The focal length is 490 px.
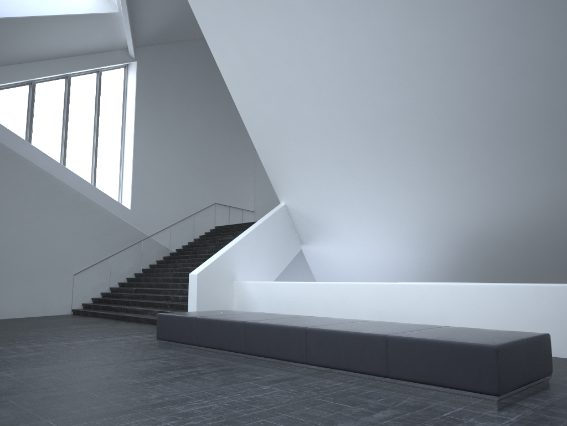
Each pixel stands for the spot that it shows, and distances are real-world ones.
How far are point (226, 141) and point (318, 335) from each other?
1925 centimetres

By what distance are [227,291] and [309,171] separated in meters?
4.24

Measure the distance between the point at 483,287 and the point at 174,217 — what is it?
576 inches

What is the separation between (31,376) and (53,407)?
1.69 m

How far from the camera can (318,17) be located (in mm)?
9765

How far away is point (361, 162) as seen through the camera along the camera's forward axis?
12426mm

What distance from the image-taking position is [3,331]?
1077 centimetres

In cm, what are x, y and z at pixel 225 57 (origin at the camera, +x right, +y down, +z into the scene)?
(-151, -401, 1268)

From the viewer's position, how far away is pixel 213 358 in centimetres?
723

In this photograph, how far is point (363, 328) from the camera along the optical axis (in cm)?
594

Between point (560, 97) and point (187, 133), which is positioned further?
point (187, 133)

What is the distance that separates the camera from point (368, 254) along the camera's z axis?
52.1ft

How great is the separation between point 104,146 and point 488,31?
570 inches

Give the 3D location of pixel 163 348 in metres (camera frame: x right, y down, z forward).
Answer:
(-2.01, 2.26, 8.21)

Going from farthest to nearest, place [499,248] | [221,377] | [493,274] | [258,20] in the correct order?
1. [493,274]
2. [499,248]
3. [258,20]
4. [221,377]

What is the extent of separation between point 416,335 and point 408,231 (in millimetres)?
8538

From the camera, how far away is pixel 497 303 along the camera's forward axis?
808 centimetres

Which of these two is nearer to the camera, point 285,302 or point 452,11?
point 452,11

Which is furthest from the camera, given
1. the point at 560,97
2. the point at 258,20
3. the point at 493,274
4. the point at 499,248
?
the point at 493,274

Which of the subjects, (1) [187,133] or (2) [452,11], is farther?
(1) [187,133]

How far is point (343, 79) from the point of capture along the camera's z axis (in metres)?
10.6

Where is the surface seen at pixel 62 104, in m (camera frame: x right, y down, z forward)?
(-7.58, -3.72, 16.86)

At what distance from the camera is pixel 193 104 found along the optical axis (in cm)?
2209
